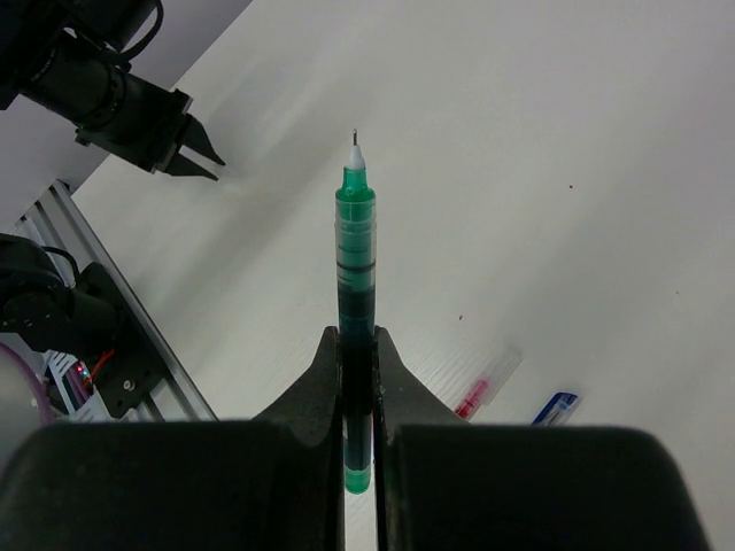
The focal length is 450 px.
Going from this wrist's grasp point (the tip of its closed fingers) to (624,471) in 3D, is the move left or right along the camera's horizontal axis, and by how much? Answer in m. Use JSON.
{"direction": "right", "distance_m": 0.021}

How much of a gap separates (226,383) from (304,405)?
351 millimetres

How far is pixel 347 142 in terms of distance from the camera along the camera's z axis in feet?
1.526

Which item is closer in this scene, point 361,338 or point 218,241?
point 361,338

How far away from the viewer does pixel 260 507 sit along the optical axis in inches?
1.33

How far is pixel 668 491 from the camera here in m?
0.032

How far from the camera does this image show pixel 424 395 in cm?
9.1

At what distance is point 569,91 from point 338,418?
1.341ft

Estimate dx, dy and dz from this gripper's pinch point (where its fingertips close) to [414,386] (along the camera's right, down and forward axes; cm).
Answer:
(1.2, 0.3, -5.3)

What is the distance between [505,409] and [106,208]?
1.774 ft

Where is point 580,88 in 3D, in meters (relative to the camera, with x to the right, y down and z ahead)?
(0.187, -0.164, 0.388)

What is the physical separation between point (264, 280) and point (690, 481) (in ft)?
1.174

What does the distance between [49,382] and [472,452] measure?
0.593 metres

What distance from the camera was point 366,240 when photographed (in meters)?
0.104

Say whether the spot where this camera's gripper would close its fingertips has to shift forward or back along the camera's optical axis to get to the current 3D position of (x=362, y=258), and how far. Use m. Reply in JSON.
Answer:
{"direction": "back", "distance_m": 0.042}

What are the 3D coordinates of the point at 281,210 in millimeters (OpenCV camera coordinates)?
(-86, -68, 463)

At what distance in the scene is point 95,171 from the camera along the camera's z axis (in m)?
0.622

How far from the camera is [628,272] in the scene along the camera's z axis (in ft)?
1.040

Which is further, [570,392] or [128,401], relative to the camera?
[128,401]

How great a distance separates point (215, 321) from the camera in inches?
17.33

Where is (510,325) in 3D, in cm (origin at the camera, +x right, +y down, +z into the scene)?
(10.8, 3.6, 33.4)

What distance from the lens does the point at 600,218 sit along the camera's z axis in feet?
1.111

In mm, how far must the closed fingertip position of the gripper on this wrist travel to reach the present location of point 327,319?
248

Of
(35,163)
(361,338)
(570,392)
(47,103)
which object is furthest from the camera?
(35,163)

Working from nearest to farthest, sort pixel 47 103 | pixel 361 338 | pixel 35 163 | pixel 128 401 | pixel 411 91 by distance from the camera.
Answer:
pixel 361 338 → pixel 47 103 → pixel 128 401 → pixel 411 91 → pixel 35 163

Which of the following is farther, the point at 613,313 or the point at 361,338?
the point at 613,313

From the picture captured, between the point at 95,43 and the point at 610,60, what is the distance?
1.374 ft
